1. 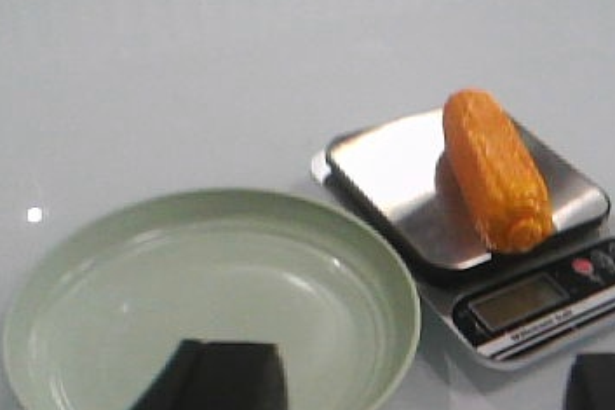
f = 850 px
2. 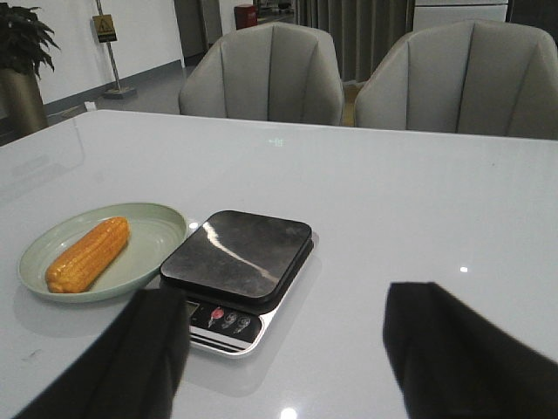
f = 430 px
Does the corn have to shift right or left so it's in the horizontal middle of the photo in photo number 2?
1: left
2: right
2
